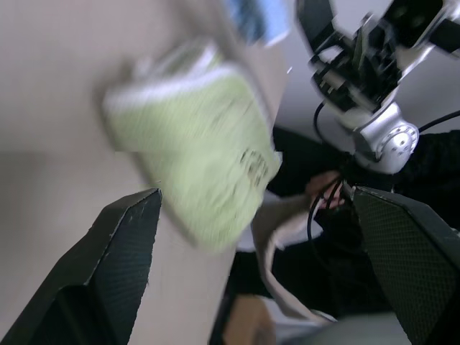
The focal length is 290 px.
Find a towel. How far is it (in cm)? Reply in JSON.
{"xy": [190, 113], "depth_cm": 17.2}
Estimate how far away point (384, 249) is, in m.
0.082
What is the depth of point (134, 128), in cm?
15.8
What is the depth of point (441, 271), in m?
0.060
